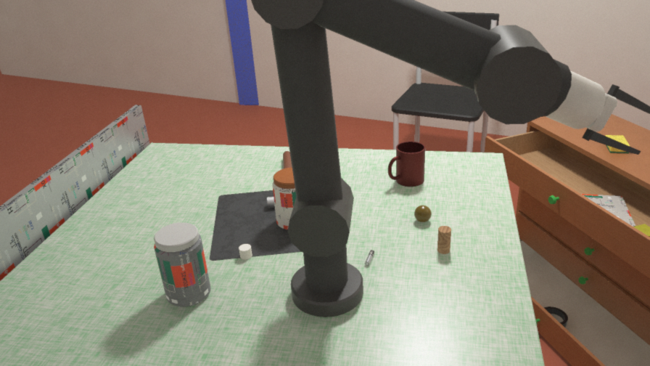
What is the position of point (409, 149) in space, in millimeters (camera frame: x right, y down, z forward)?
(223, -89, 1476)

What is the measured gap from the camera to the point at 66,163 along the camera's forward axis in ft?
4.621

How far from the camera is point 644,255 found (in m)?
1.464

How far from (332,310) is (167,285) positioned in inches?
12.45

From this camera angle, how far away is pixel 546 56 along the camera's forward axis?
70.2 centimetres

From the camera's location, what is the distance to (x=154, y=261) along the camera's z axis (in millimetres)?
1221

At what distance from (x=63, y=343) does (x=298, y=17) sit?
719 mm

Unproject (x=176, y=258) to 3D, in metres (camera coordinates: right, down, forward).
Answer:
(-0.271, 0.137, 1.022)

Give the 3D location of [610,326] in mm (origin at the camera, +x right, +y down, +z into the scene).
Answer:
(1023, 513, 2003)

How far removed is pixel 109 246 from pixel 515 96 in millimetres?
962

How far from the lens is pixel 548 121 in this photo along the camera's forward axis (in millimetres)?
2091

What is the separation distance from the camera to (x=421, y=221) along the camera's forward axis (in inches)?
50.70

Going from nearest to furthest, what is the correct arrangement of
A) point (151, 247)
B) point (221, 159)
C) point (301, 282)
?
point (301, 282), point (151, 247), point (221, 159)

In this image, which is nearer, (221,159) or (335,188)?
(335,188)

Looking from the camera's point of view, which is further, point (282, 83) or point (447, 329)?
point (447, 329)

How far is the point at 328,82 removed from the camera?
87.5 centimetres

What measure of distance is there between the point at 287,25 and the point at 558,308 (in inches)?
68.85

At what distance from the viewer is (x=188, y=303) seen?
1074mm

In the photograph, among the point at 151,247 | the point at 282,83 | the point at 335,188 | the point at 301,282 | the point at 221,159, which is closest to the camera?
the point at 282,83

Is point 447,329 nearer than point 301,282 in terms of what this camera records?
Yes

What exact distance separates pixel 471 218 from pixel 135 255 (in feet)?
2.531

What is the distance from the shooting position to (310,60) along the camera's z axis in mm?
835

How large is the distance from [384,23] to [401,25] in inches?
0.90
